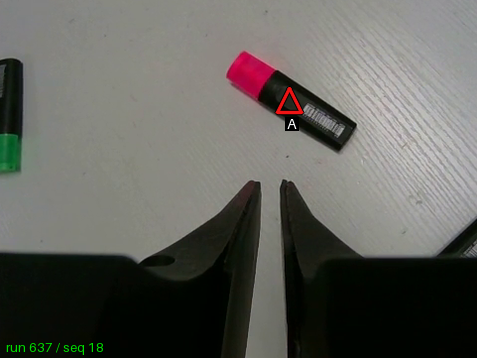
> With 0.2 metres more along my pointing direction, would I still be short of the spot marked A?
No.
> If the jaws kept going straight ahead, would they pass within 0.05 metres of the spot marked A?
No.
